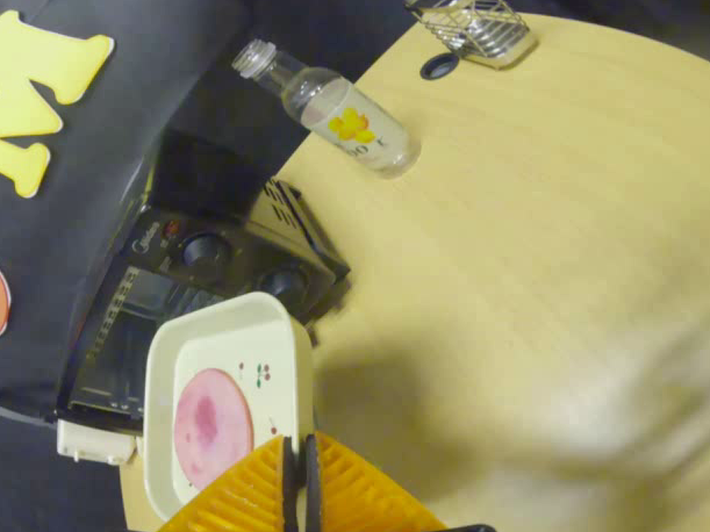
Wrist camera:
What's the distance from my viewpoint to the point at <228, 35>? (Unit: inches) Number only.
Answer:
18.1
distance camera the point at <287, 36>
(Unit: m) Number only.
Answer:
0.493
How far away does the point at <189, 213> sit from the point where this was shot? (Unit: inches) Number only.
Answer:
9.2
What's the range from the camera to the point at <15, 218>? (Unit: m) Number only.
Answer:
0.484
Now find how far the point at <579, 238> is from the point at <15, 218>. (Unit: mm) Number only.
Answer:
837
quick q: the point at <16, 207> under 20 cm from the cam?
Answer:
no
